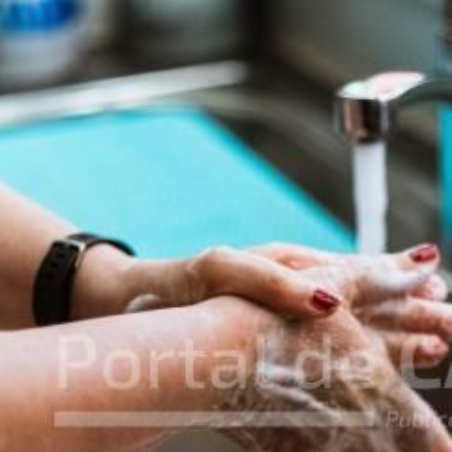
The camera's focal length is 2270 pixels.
The z-distance from the camera to the black wristwatch is 1.2 m.
The camera's distance to the spot at pixel [158, 100] is greater than its distance to the spot at pixel [212, 231] by 0.2 m.
Checking the spot at pixel [139, 214] against the spot at pixel [229, 75], the farther from the camera turns out to be the spot at pixel [229, 75].
